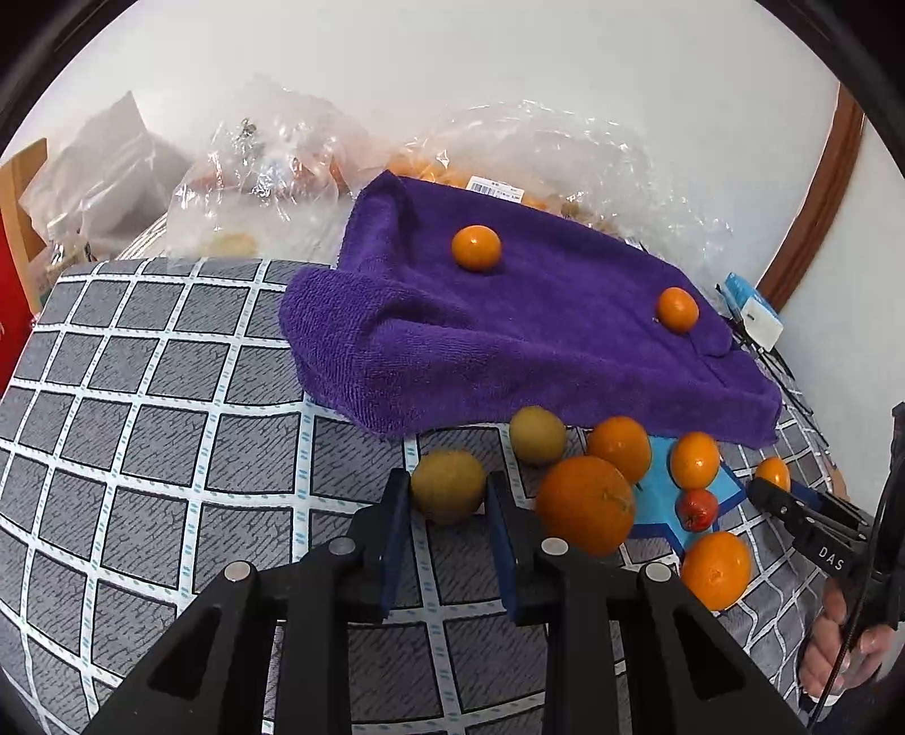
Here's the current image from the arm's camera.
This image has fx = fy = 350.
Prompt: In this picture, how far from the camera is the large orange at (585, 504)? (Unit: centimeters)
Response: Looks like 10.7 cm.

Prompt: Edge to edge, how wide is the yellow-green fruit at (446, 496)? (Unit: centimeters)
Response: It's about 2.4 cm across.

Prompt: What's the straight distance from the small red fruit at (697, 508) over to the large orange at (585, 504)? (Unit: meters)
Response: Just about 0.084 m.

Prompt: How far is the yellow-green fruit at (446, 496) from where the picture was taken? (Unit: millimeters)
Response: Looks like 107 mm.

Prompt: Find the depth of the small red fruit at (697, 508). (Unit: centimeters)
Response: 13.2 cm, roughly.

